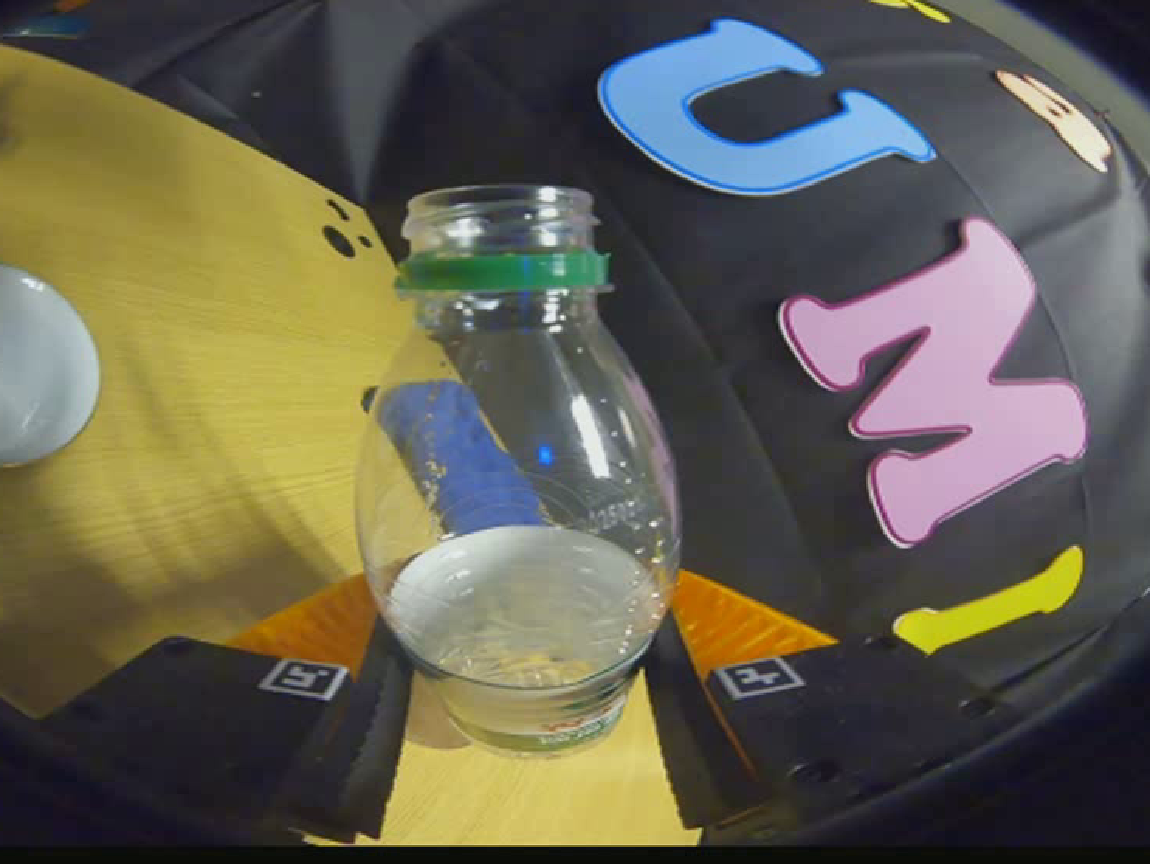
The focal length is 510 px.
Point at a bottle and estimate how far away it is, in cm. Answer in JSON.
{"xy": [519, 517], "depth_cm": 8.3}
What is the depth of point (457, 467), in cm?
8.4
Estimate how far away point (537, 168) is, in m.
0.590
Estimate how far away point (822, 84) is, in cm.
40.3
